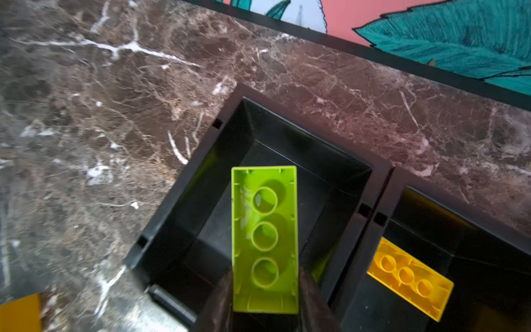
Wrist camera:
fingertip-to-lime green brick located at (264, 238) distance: 21 mm
